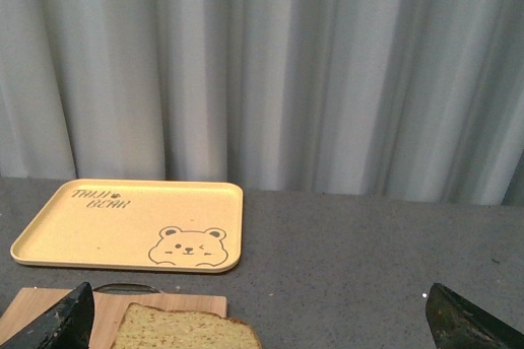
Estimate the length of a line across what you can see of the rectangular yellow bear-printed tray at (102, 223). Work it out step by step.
Real size ≈ 31.4 cm
Edge pixels: (32, 221), (241, 228)
Apparent size = √((241 − 32)² + (228 − 221)²) = 209 px
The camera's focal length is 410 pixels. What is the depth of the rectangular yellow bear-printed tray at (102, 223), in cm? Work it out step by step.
Depth = focal length × real size / apparent size = 410 × 31.4 / 209 = 61.6 cm
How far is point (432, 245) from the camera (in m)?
0.576
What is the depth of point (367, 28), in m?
0.581
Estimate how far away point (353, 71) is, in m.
0.618
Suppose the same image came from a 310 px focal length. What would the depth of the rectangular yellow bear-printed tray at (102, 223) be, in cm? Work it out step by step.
Depth = focal length × real size / apparent size = 310 × 31.4 / 209 = 46.6 cm
